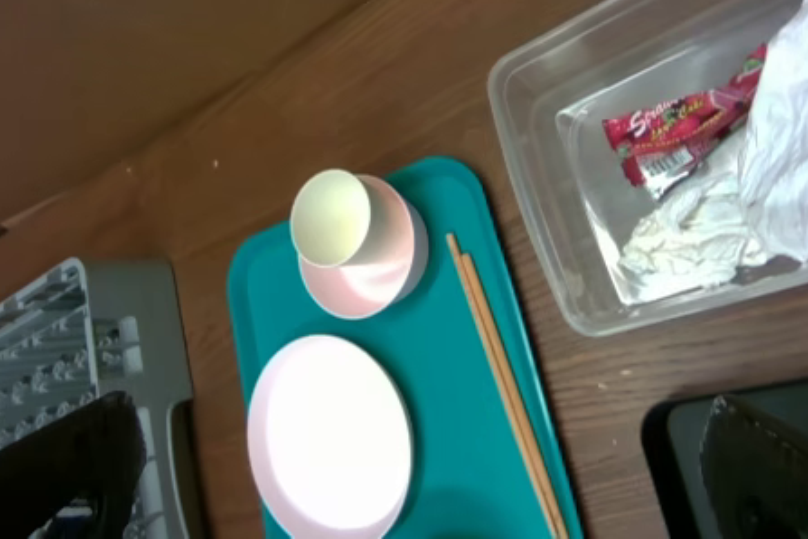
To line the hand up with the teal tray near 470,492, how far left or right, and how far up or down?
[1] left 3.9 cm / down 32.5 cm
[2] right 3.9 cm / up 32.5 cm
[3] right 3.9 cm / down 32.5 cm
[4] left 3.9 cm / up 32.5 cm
[3] right 3.9 cm / down 32.5 cm
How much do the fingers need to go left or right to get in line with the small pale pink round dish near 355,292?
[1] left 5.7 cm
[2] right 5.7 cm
[1] left 5.7 cm
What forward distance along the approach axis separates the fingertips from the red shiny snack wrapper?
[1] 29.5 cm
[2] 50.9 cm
[1] 29.5 cm
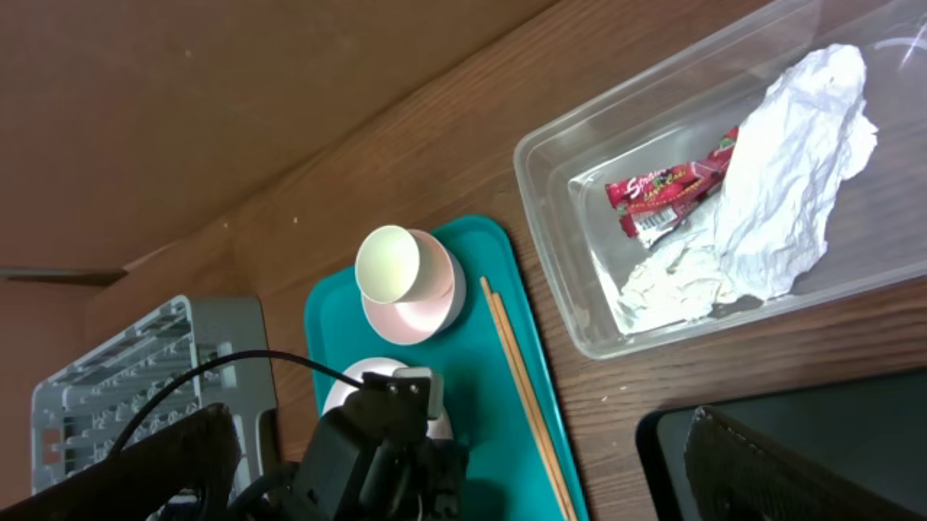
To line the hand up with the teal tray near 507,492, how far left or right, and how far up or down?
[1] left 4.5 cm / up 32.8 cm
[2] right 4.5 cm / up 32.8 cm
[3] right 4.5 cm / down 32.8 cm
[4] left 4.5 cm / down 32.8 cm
[3] right 4.5 cm / down 32.8 cm
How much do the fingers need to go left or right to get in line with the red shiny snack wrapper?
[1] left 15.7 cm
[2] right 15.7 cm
[2] right 15.7 cm
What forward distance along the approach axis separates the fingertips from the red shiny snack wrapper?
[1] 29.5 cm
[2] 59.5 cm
[1] 29.5 cm
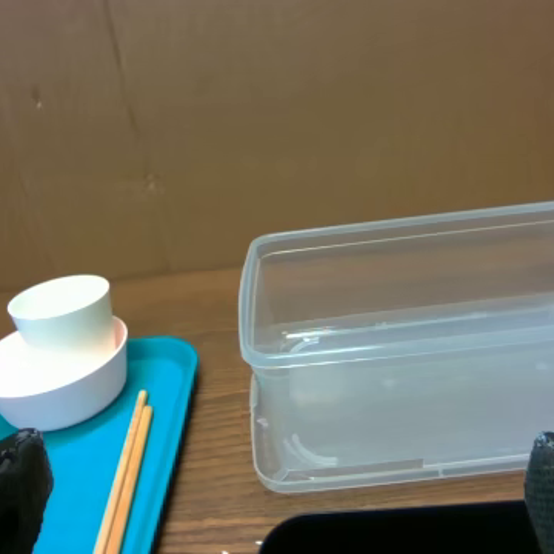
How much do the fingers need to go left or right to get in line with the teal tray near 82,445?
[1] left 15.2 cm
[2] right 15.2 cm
[1] left 15.2 cm
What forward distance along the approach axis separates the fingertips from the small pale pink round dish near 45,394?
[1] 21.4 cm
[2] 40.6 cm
[1] 21.4 cm
